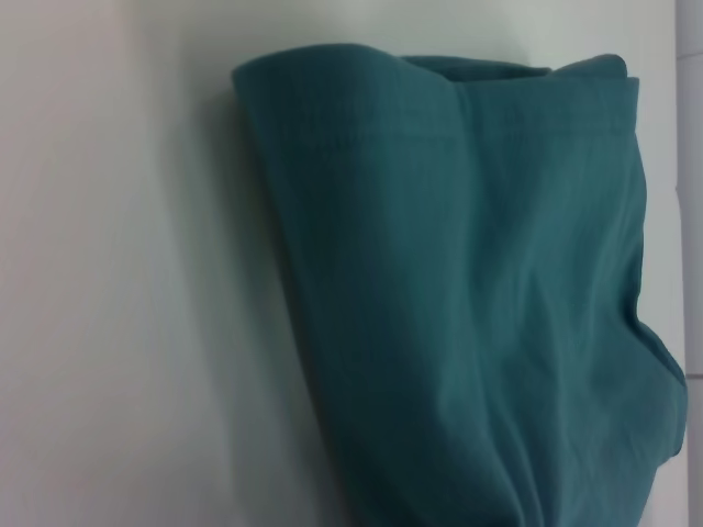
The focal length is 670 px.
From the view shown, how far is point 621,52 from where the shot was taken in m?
0.552

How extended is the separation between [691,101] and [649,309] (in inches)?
13.60

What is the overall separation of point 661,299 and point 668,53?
304 millimetres

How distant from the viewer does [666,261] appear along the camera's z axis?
2.138ft

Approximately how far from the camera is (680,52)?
0.803 m

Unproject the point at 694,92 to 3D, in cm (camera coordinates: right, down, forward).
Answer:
(40.7, -20.4, 78.5)

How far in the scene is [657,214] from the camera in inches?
24.81

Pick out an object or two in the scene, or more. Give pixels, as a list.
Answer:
- shirt [472,309]

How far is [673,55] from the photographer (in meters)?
0.779

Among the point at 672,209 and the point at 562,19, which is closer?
the point at 562,19

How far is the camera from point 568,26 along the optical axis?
0.426m

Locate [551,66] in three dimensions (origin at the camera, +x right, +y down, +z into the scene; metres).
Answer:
(0.120, -0.117, 0.391)

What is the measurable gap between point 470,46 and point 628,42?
1.150ft

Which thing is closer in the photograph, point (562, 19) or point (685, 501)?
point (562, 19)

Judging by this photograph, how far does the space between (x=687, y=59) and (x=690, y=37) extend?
0.028m

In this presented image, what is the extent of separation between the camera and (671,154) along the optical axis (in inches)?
28.46

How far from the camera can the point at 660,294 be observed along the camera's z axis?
0.618m
